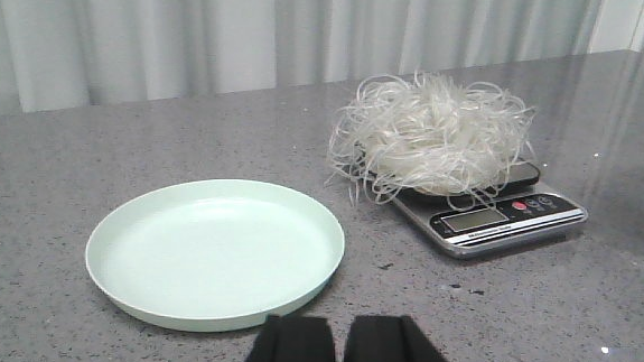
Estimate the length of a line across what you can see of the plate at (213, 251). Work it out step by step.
Real span ≈ 17.8 cm
Edge pixels: (84, 256), (343, 256)
Span in pixels = 343 - 84 = 259 px
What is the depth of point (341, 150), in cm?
60.5
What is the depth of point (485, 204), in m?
0.467
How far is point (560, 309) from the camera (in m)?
0.389
